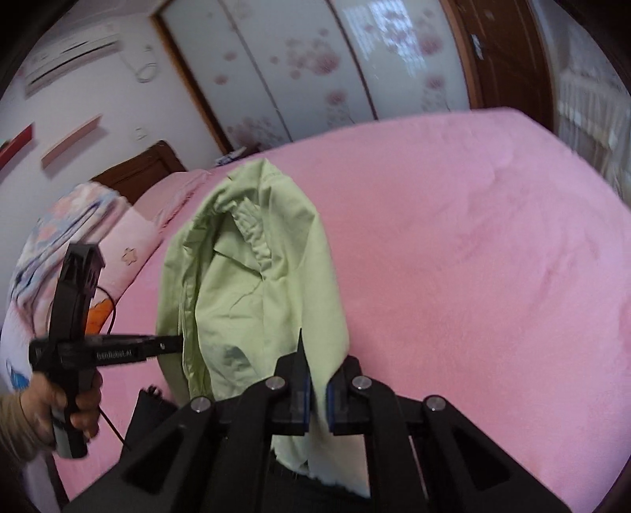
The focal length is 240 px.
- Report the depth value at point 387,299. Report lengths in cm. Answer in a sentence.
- Point 387,299 sits 27.8cm from the camera.
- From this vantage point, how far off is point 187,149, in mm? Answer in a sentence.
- The range from the camera to point 187,149 is 1532mm.
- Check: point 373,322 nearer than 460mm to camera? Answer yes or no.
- yes
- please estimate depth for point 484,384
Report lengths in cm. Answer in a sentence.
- The range from the camera to point 484,384 is 16.4cm.
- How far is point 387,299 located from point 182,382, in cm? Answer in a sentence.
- Between point 387,299 and point 182,382, the distance is 25.0cm.
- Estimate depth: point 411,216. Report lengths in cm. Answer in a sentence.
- Relative to the camera, point 411,216 sits at a depth of 37.0cm.
